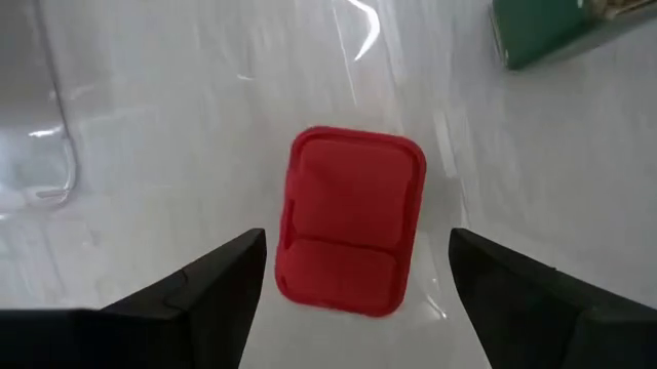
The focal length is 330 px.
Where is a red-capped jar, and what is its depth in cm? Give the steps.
Position in the image: (352, 220)
Edges: (332, 308), (363, 131)
Span in pixels = √((363 - 332)² + (308 - 131)²) = 180 px
True span ≈ 6.3 cm
Depth = focal length · true span / span in pixels = 330 · 6.3 / 180 = 11.6 cm
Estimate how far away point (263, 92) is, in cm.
19.8
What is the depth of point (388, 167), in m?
0.111
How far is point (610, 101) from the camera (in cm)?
17.7
